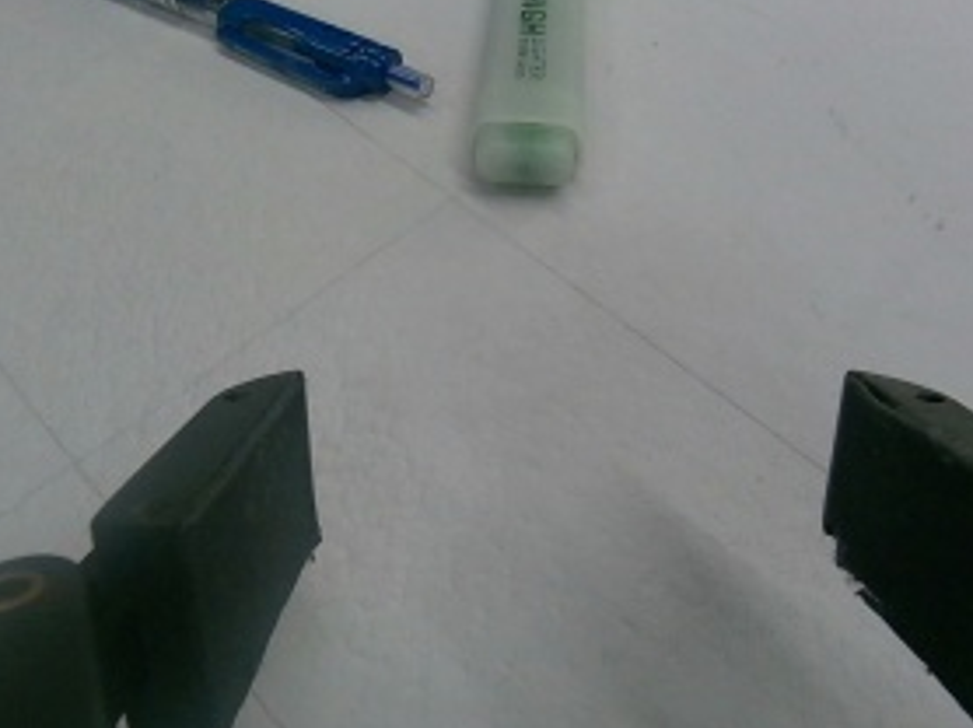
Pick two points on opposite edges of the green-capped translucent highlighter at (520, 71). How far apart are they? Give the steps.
Real size: about 2.3 cm
Opposite edges: (484, 71), (582, 71)
Size in the image = 582 - 484 = 98 px
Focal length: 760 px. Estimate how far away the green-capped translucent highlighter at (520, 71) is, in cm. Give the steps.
Depth = focal length * real size / size in the image = 760 * 2.3 / 98 = 17.8 cm
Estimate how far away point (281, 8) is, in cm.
19.1
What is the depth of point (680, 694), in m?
0.12
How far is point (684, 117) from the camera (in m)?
0.19
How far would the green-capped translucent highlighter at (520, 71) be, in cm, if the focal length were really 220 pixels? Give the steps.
Depth = focal length * real size / size in the image = 220 * 2.3 / 98 = 5.2 cm
